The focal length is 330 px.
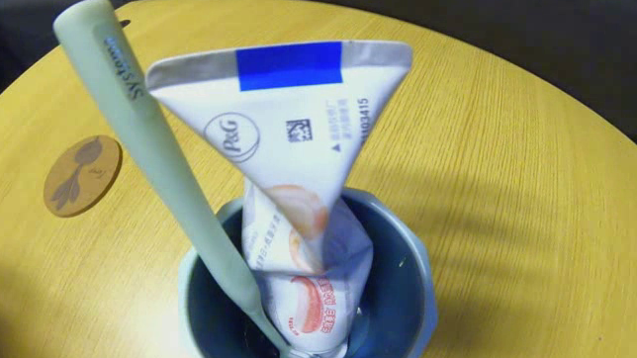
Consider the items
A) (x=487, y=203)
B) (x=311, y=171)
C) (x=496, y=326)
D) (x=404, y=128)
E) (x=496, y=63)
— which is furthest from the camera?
(x=496, y=63)

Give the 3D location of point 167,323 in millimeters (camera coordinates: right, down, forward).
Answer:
(-95, 95, 158)

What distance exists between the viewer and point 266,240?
0.08 meters

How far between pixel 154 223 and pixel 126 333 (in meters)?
0.09

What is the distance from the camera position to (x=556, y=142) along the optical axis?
0.25 meters

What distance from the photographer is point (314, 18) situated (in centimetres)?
34.4

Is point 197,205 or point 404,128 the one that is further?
point 404,128

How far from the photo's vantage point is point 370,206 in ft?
0.32

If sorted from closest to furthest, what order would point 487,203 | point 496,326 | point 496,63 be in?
point 496,326
point 487,203
point 496,63

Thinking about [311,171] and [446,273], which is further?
[446,273]

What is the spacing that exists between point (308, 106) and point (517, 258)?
20.2 cm

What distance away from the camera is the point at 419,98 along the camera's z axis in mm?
265

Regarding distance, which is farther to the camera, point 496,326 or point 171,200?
point 496,326

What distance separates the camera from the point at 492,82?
0.29m

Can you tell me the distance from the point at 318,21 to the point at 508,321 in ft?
1.27

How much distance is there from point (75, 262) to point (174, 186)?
0.639 feet

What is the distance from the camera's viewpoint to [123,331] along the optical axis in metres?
0.15

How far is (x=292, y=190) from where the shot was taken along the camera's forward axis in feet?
0.22

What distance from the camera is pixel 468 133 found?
24.5 cm

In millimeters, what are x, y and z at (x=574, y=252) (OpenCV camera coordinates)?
(208, 51, 188)

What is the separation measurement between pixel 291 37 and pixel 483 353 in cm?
36.6

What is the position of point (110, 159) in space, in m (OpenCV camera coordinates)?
(-0.170, -0.030, 0.222)

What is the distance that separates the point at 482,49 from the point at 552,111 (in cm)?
12.4
